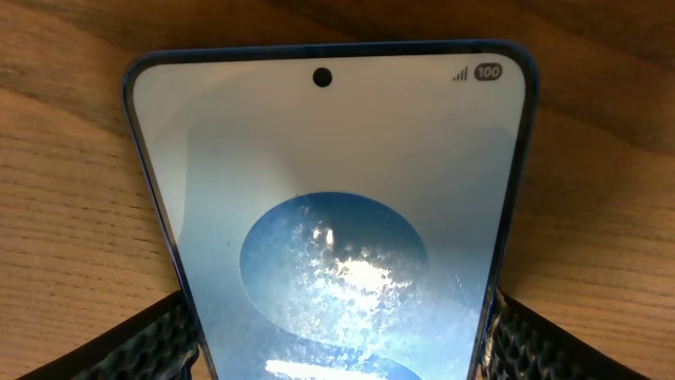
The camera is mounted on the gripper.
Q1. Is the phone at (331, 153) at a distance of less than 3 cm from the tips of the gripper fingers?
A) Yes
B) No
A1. B

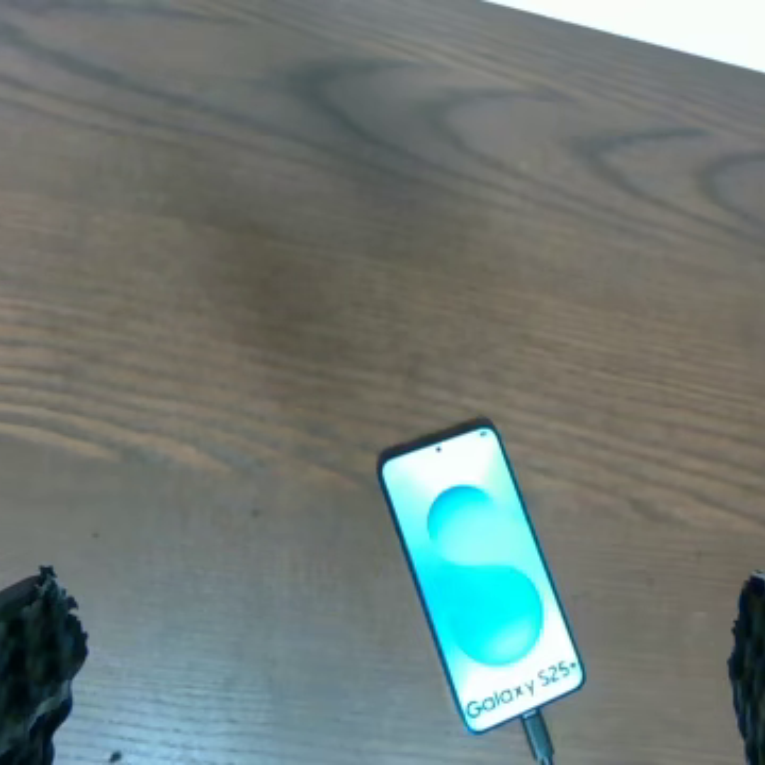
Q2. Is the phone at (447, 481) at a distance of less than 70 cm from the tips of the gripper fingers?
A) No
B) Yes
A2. B

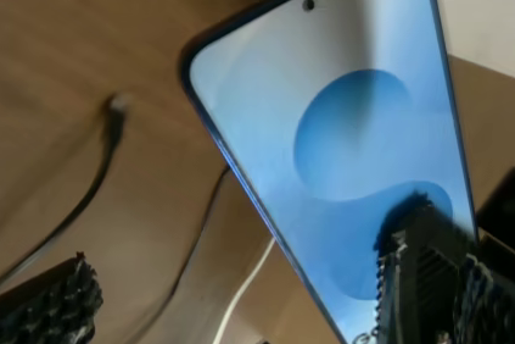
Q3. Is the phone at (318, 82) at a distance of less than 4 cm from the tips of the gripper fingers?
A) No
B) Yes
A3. A

